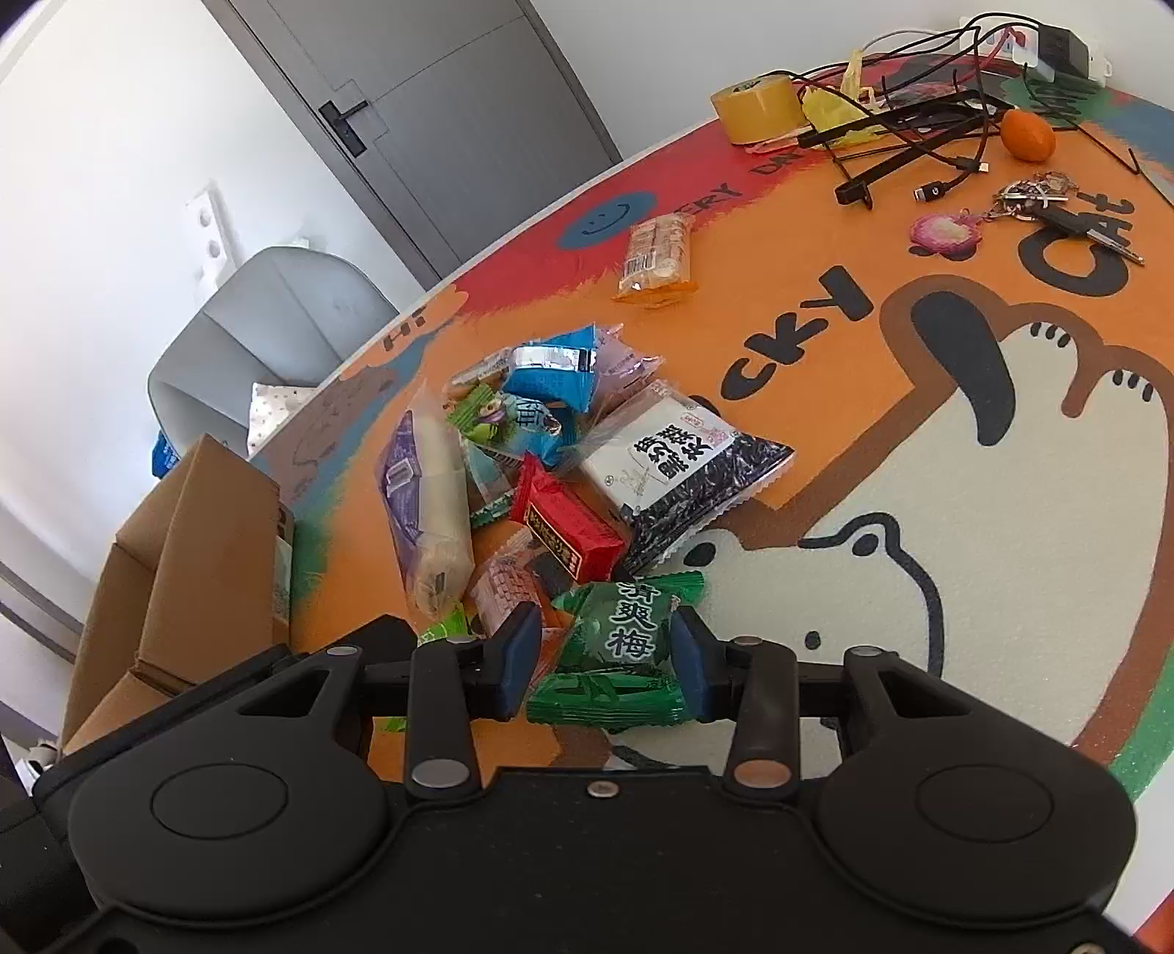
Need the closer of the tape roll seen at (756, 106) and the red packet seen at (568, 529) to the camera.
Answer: The red packet is closer.
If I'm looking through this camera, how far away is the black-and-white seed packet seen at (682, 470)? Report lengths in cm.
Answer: Around 18.7 centimetres.
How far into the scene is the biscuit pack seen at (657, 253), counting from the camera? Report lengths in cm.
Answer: It's about 30.5 centimetres away.
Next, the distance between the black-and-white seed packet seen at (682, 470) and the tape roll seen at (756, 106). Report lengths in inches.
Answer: roughly 15.7 inches
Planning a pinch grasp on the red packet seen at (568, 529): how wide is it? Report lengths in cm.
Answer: Roughly 2.4 centimetres.
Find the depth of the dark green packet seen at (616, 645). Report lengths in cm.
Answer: I'd estimate 15.8 centimetres.
